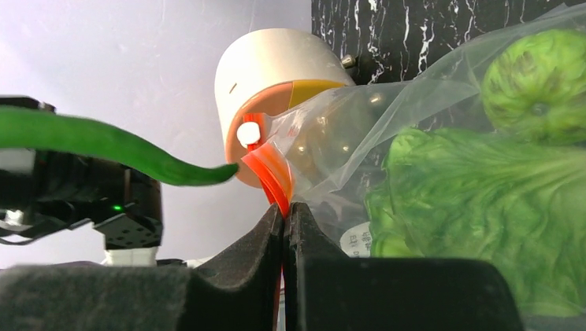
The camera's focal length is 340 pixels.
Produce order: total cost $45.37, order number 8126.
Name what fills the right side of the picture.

It is a clear plastic bag with green vegetables inside.

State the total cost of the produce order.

$45.37

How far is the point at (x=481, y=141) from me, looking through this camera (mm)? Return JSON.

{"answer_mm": 239}

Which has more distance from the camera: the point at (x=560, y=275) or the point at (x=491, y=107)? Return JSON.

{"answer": "point at (x=491, y=107)"}

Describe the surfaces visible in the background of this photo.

There is a plain white surface on the left and a dark, marble-like surface with white veins at the top right.

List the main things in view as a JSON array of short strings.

["clear plastic bag", "leafy green vegetables", "white cylindrical object with an orange inside", "curved green object", "black gripper", "orange strip"]

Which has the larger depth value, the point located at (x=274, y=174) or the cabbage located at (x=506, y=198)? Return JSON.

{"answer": "cabbage"}

